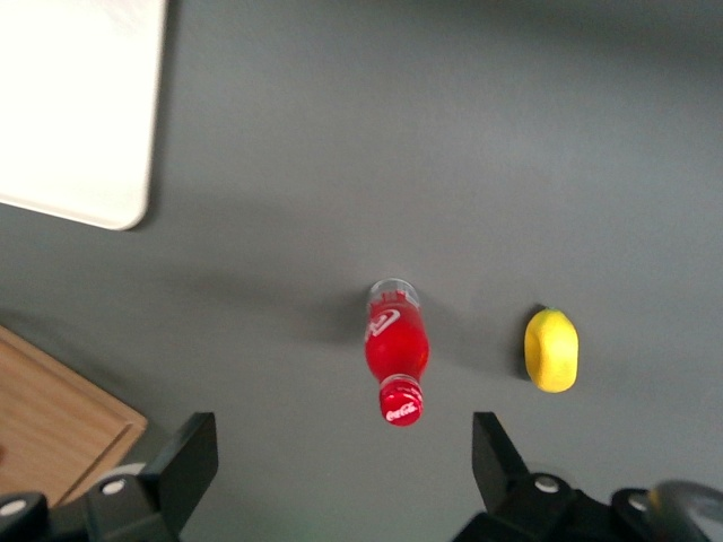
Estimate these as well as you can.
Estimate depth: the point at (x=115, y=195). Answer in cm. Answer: 41.5 cm
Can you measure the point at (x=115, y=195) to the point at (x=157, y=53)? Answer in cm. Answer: 13.7 cm
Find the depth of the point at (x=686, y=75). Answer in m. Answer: 0.380 m
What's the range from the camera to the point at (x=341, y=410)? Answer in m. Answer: 0.490 m
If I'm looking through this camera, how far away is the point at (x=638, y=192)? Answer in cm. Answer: 41.2 cm
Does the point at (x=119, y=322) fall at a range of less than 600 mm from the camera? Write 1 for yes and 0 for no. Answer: 1
